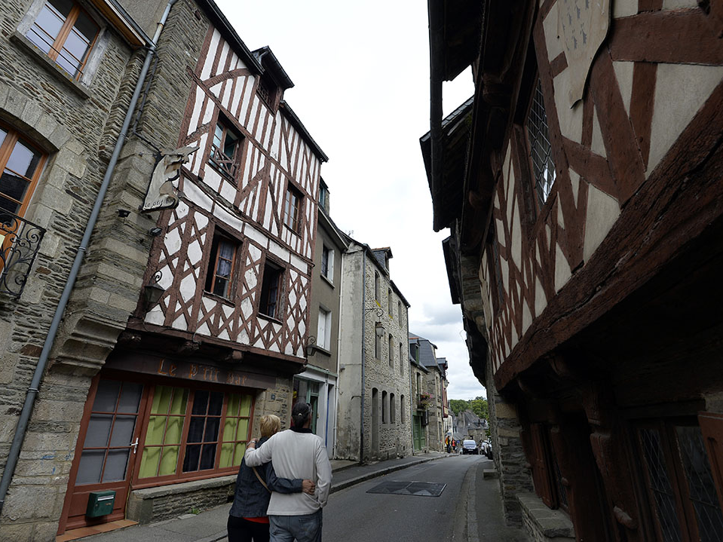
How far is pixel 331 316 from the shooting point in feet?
43.3

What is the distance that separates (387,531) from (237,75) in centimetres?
910

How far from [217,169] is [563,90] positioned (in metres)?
6.67

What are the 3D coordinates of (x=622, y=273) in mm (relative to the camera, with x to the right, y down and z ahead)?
(982, 9, 1451)

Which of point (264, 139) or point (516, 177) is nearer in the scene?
point (516, 177)

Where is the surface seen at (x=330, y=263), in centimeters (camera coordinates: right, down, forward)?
(-112, -27, 1387)

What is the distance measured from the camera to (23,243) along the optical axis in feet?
15.1

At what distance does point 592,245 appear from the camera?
1885 mm

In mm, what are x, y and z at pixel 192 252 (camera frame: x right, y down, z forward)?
(-2926, -325, 6661)

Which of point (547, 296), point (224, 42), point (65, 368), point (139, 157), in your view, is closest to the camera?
point (547, 296)

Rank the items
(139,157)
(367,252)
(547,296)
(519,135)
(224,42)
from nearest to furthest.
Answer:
(547,296)
(519,135)
(139,157)
(224,42)
(367,252)

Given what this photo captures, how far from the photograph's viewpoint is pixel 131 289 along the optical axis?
5.45 meters

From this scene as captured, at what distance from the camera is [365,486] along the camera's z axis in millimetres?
9492

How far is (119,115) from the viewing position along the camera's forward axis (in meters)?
5.93

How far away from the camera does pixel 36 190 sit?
495 cm

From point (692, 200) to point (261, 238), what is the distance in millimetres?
8034

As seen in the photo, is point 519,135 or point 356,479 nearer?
point 519,135

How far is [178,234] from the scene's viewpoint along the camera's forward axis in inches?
254

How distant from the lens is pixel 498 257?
15.7ft

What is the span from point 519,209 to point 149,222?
17.3 feet

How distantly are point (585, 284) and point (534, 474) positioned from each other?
487 cm

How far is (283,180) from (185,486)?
671cm

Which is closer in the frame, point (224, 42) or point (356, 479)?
point (224, 42)
